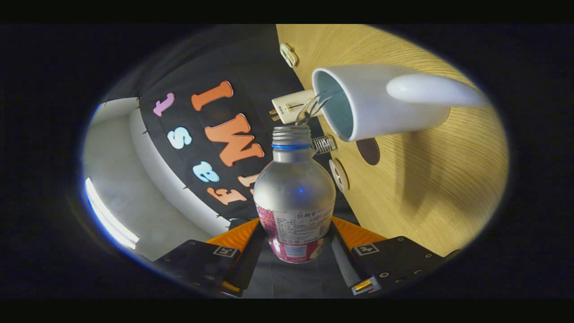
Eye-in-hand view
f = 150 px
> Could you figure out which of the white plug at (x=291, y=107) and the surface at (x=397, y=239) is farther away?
The white plug at (x=291, y=107)
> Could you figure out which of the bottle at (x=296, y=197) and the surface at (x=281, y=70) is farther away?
The surface at (x=281, y=70)
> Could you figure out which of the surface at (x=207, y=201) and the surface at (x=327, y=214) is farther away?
The surface at (x=207, y=201)
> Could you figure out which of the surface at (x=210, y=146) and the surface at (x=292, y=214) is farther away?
The surface at (x=210, y=146)
